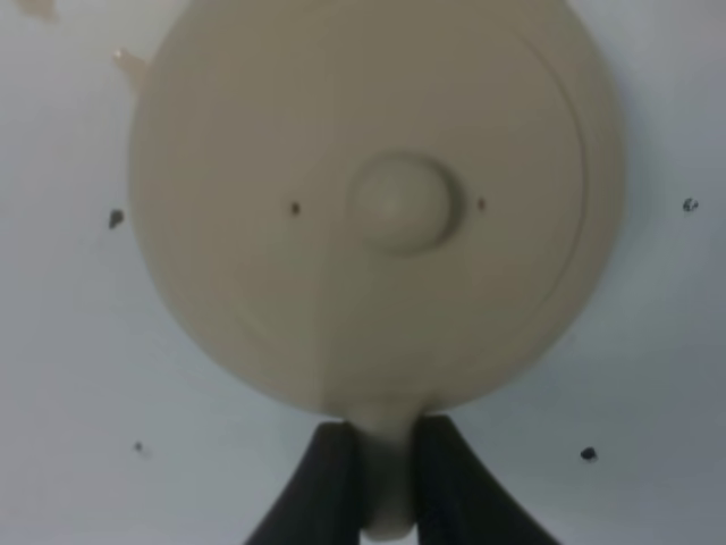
Prompt: What's the forward offset of the teapot located at 374,204 from the fingertips along the tool axis?
Response: Roughly 4.7 centimeters.

Prompt: How much up-down offset separates the teapot located at 374,204 from the TCP's approach line in the tool frame?
Response: 2.9 centimeters up.

